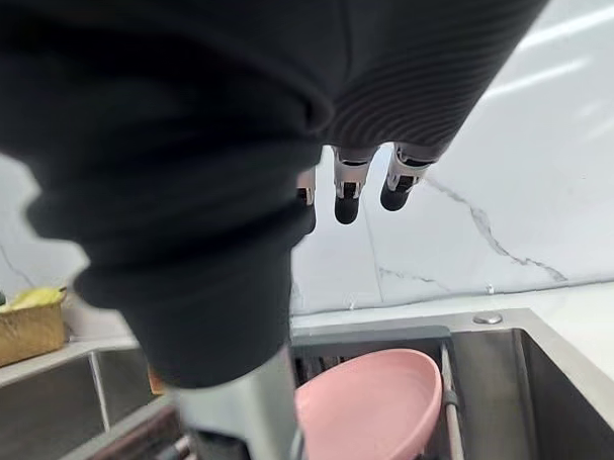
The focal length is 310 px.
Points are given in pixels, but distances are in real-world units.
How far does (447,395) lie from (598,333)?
0.252m

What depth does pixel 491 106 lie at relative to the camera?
1.261 ft

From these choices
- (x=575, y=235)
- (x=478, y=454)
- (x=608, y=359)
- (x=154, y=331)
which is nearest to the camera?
(x=154, y=331)

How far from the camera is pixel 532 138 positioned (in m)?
0.371

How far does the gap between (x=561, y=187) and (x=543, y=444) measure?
12.17 inches

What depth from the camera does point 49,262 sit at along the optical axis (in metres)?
0.712

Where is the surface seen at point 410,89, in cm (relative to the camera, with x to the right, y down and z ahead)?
(2.2, -3.0, 6.7)

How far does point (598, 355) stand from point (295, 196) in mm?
332

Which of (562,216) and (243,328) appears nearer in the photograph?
(243,328)

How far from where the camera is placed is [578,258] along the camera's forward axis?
1.181 feet

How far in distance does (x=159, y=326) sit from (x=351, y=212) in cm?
15.5

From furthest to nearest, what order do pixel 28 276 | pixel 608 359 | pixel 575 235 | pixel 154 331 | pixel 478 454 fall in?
pixel 28 276, pixel 575 235, pixel 608 359, pixel 478 454, pixel 154 331

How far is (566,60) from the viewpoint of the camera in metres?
0.355

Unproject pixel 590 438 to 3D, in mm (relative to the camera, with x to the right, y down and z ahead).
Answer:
(92, 67, 96)

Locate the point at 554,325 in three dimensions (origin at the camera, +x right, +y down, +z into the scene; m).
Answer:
(0.264, 0.102, 0.327)

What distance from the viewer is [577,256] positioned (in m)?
0.360

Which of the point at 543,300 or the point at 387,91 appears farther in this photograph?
the point at 543,300

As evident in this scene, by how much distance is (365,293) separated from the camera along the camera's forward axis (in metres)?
0.449

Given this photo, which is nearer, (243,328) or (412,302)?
(243,328)

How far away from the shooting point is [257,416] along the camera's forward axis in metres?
0.060

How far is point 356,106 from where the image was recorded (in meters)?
0.074

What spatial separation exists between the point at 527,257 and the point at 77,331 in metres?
0.833

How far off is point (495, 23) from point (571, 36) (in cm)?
43.9
